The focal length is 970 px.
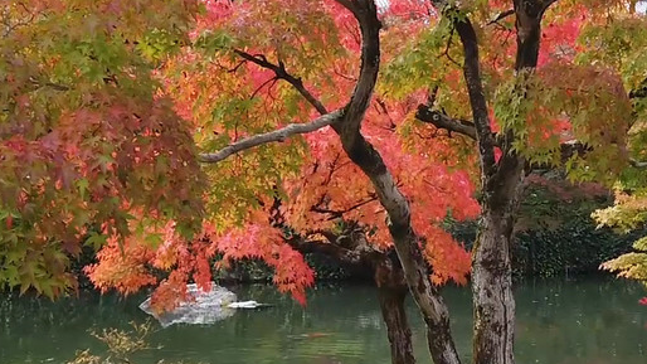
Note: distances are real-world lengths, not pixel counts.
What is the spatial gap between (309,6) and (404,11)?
198cm

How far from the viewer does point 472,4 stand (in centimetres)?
435

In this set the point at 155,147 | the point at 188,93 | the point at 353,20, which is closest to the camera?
the point at 155,147

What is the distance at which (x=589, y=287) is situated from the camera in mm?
21030

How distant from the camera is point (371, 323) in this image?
1709 centimetres

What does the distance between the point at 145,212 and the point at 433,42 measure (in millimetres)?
2188

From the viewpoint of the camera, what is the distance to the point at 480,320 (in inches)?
165

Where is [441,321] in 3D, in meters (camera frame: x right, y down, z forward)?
(0.53, 0.62, 4.31)

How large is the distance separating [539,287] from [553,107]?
58.9ft

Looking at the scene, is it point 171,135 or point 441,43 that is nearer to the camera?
point 171,135

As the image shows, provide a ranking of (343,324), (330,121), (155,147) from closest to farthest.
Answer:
(155,147)
(330,121)
(343,324)

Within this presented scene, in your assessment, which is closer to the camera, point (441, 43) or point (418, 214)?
point (441, 43)

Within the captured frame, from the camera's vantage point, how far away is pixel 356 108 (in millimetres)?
4032

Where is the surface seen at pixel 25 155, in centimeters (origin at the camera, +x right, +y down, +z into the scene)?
(-75, -7, 251)

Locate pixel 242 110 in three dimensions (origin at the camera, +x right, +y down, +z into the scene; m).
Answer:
(-0.42, -0.37, 5.06)

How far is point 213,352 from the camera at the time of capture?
561 inches

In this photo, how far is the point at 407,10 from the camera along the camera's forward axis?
6.71 metres

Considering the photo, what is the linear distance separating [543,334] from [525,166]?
11885 millimetres

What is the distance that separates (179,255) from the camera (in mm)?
7011

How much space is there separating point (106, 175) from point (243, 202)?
258 cm

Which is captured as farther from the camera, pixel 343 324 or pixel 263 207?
pixel 343 324

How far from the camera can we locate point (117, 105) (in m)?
2.86

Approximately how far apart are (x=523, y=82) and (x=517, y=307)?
14.9 m
